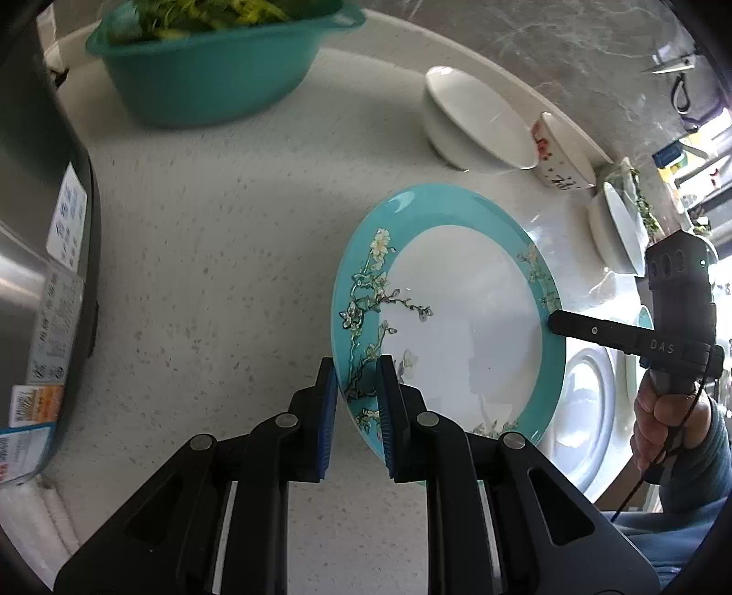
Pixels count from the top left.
> Give me the depth of the spot at pixel [478, 327]. [metres]
0.164
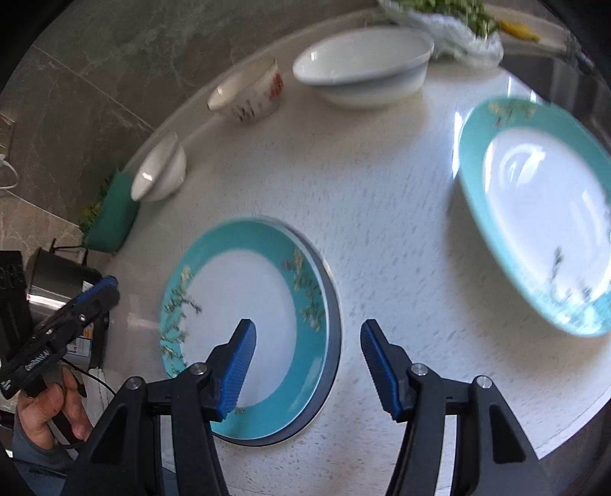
> Give me the depth of the spot at pixel [304, 376]. [metres]
0.147
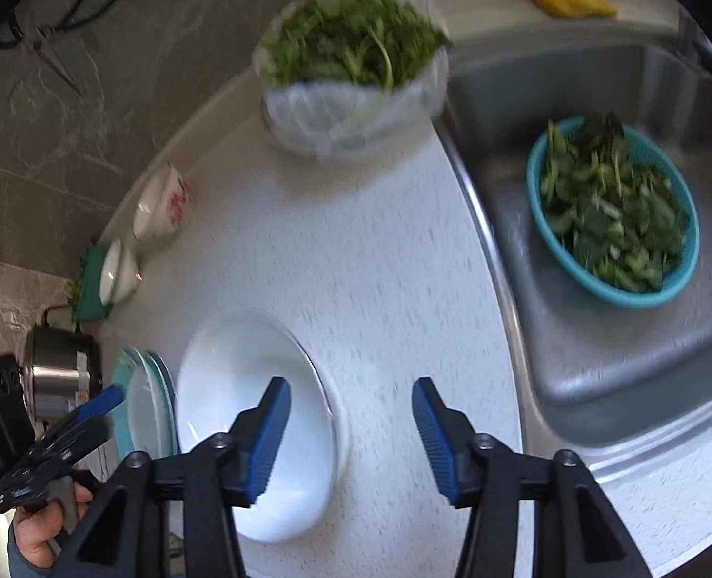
> Give me the depth of the spot at pixel [258, 164]. [metres]
0.304
